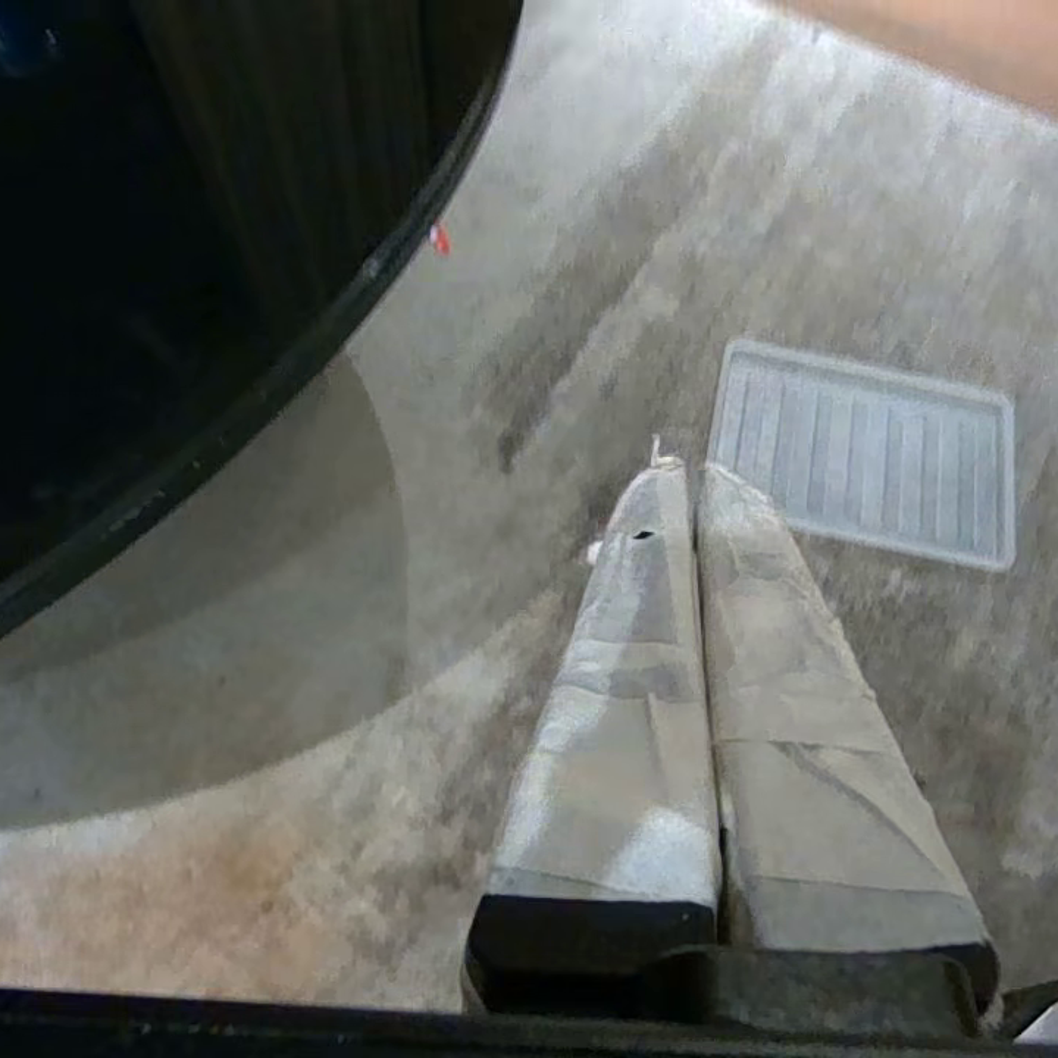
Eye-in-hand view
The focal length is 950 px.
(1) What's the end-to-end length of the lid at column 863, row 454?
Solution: Approx. 0.278 metres
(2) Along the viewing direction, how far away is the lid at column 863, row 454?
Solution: Approx. 0.848 metres
